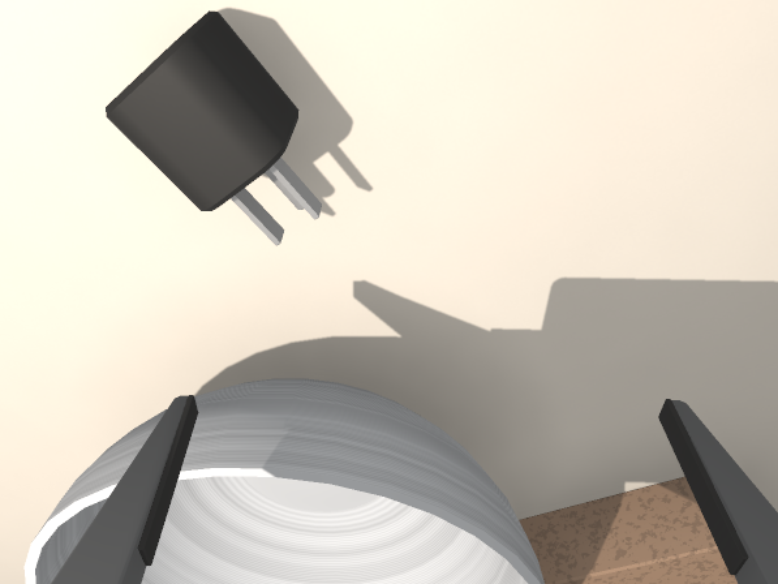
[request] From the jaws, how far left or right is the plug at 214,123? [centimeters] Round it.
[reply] 4 centimeters left
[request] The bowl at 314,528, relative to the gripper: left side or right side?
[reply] Left
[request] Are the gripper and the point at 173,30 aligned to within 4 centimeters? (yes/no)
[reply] No
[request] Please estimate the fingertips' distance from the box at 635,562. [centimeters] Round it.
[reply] 14 centimeters
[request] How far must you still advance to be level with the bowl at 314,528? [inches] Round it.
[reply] 2 inches
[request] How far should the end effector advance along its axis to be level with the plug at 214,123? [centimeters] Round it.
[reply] 3 centimeters
